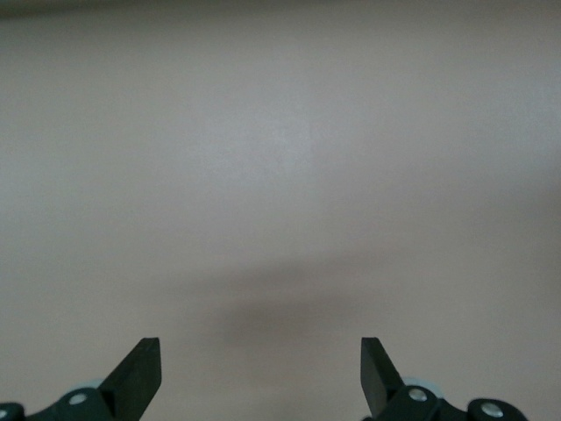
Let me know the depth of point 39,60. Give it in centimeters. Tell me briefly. Point 39,60 lies at roughly 56.1 cm from the camera.
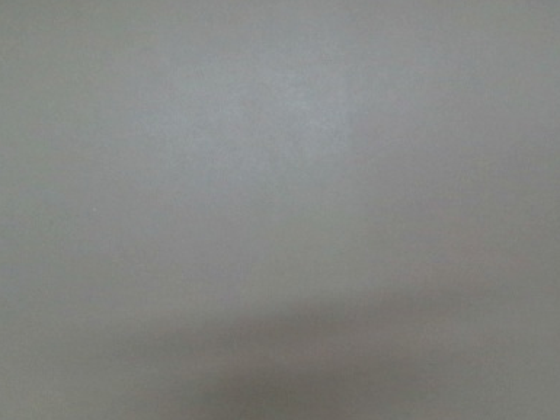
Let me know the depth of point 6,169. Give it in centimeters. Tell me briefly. Point 6,169 lies at roughly 58.8 cm from the camera.
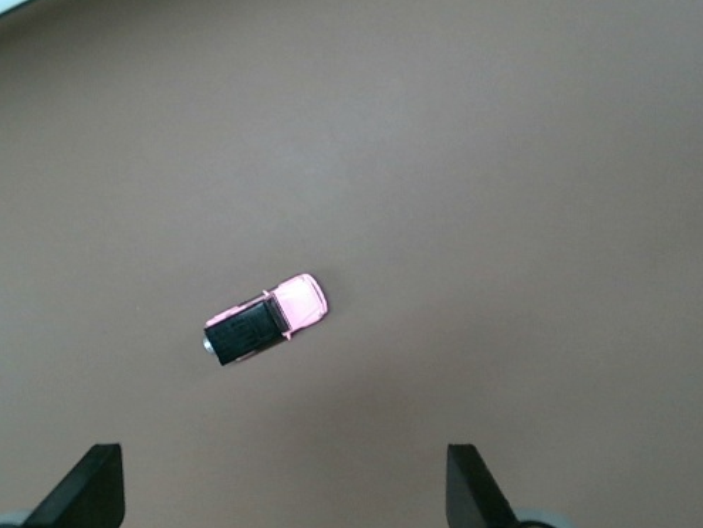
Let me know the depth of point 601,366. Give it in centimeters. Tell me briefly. Point 601,366 lies at roughly 59.9 cm from the camera.
